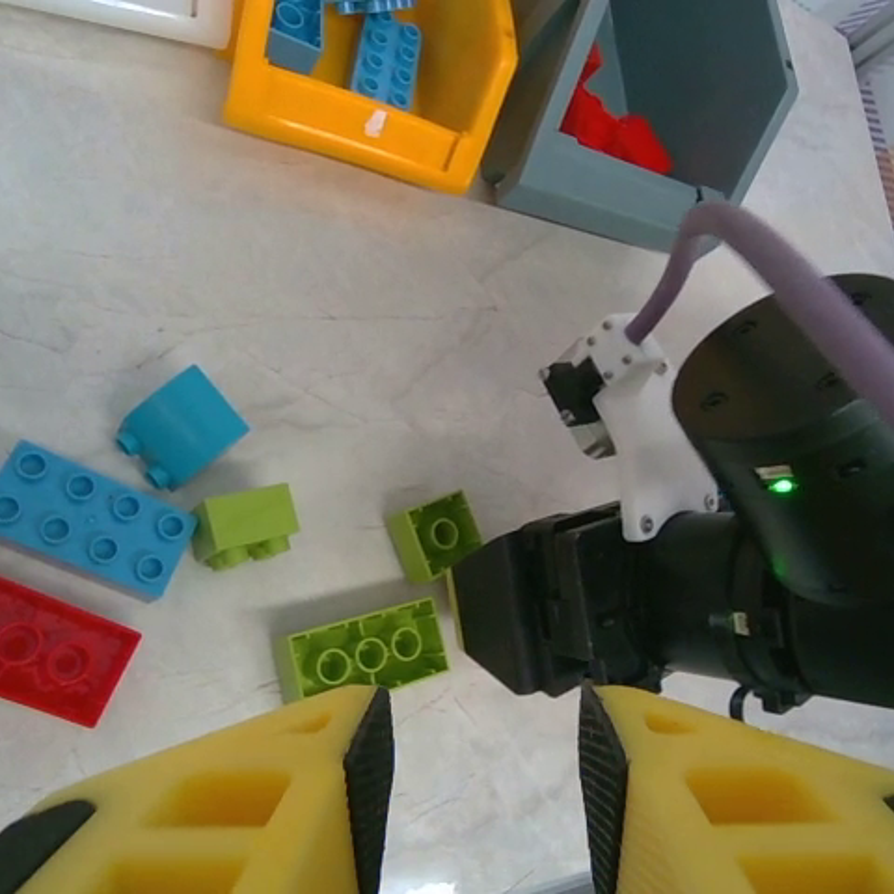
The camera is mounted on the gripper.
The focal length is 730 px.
Once the photo is flipped top to bottom, which side of the frame holds the blue plate at column 81, row 516, right or left?
=> left
Sweeping your eyes across this photo in one direction, from which side, right or left, should you start so that the long green brick at column 367, row 650 is seen before the cyan brick at column 179, row 425?
=> right
Are both of these false from the camera's view: 'the long green brick at column 367, row 650 is right of the gripper' and 'the gripper is left of the long green brick at column 367, row 650'?
=> yes
If a printer prints this photo starting from its bottom edge, which of the long green brick at column 367, row 650 or the cyan brick at column 179, row 425 gets printed first?
=> the long green brick
